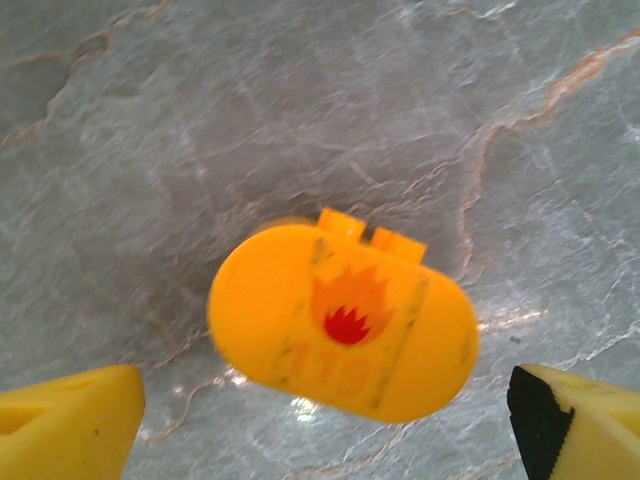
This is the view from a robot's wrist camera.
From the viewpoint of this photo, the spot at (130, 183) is 11.2 centimeters away.
